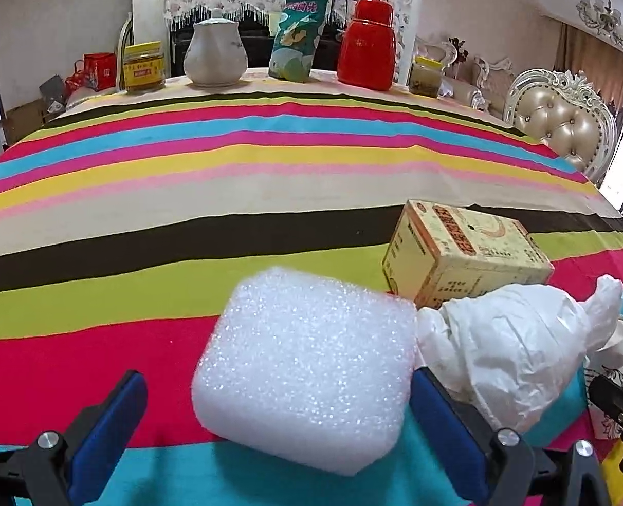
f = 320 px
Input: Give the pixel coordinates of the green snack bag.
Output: (297,33)
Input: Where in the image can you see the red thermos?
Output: (365,43)
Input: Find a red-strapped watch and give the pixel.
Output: Not in view.
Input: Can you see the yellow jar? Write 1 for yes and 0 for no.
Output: 1
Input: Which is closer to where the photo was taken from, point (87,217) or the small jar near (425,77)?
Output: Point (87,217).
